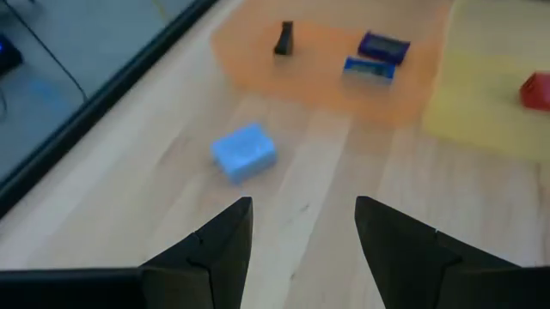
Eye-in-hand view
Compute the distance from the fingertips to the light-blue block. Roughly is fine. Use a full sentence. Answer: The distance from the fingertips to the light-blue block is 179 mm.
